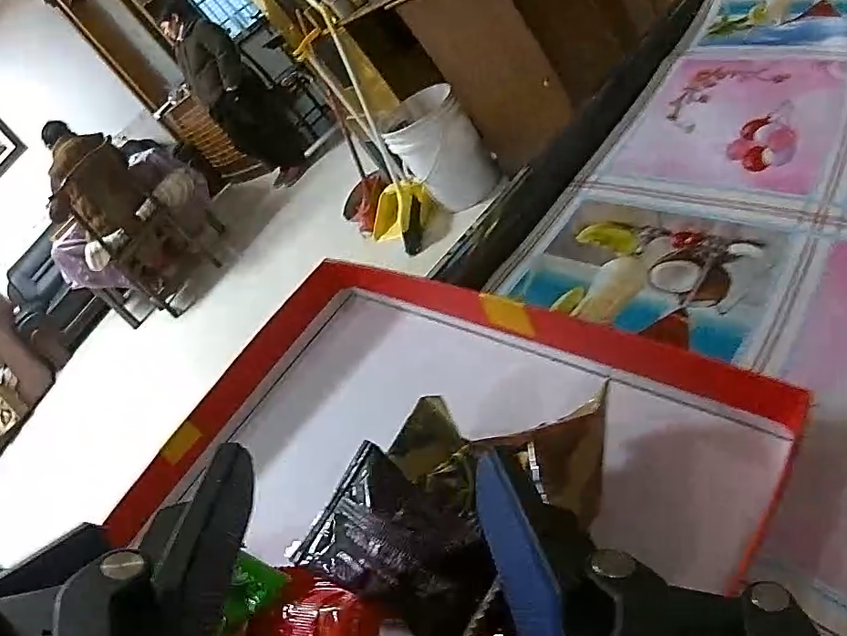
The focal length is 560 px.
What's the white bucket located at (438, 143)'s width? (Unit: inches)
10.0 in
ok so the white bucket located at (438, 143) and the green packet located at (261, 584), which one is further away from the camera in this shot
the white bucket
